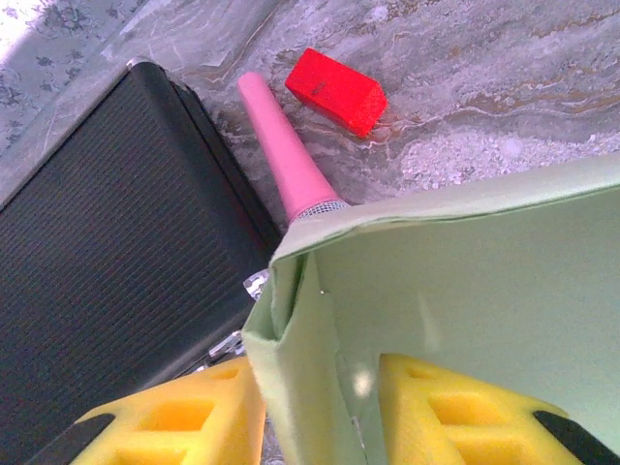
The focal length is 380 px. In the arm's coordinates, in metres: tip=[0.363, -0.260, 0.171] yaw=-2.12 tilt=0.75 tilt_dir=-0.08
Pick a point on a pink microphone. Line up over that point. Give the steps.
Pink microphone: pixel (286, 155)
Where the gripper would land: (417, 339)
Gap right in the picture ~ -0.071 m
Gap up in the picture ~ 0.116 m
Picture right, in the arm's axes = (cos(yaw), sin(yaw)) = (cos(-2.12), sin(-2.12)) = (-0.522, -0.853)
Picture up, in the arm's axes = (-sin(yaw), cos(yaw)) = (0.853, -0.522)
Move = gap right * picture right + gap up * picture up = -0.071 * (-0.522, -0.853) + 0.116 * (0.853, -0.522) = (0.136, 0.000) m
Goal = tip + move = (0.363, -0.260) + (0.136, 0.000) = (0.499, -0.260) m
Length of the move = sqrt(0.136**2 + 0.000**2) = 0.136 m
Already lined up (within 0.02 m)? 0.136 >= 0.02, so no
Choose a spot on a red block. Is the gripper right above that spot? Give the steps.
Red block: pixel (333, 88)
Where the gripper would land: (417, 339)
Gap right in the picture ~ -0.037 m
Gap up in the picture ~ 0.154 m
Picture right, in the arm's axes = (cos(yaw), sin(yaw)) = (cos(-2.12), sin(-2.12)) = (-0.522, -0.853)
Picture up, in the arm's axes = (-sin(yaw), cos(yaw)) = (0.853, -0.522)
Move = gap right * picture right + gap up * picture up = -0.037 * (-0.522, -0.853) + 0.154 * (0.853, -0.522) = (0.151, -0.049) m
Goal = tip + move = (0.363, -0.260) + (0.151, -0.049) = (0.514, -0.309) m
Length of the move = sqrt(0.151**2 + (-0.049)**2) = 0.159 m
Lined up (within 0.02 m)? 0.159 >= 0.02, so no
